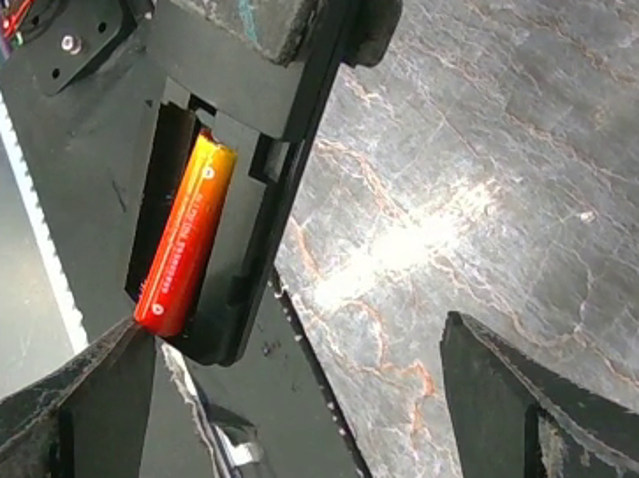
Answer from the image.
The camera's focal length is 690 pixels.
i need the depth for the spot at (382, 51)
Answer in cm. Leave out the unit.
11.7
So how much further back is the spot at (9, 173) than the spot at (171, 67), then (cm)? Leave out the unit.
27.9
what is distance of the spot at (365, 180) to the camera
Answer in cm. Leave out the unit.
29.3
i need the depth for the spot at (215, 197)
Answer in cm. Leave out the unit.
13.0
How far does the spot at (509, 253) sit from the spot at (9, 173) (cm)? Leave out the unit.
29.7
distance camera the spot at (509, 253)
Answer in cm. Leave out the unit.
26.1
Guess how far the spot at (567, 224) is from the lens. Answer in cm. Leave out the unit.
25.1
Estimate the true distance between the spot at (215, 197) and the spot at (567, 224). Answer in cm. Leave out the unit.
16.4
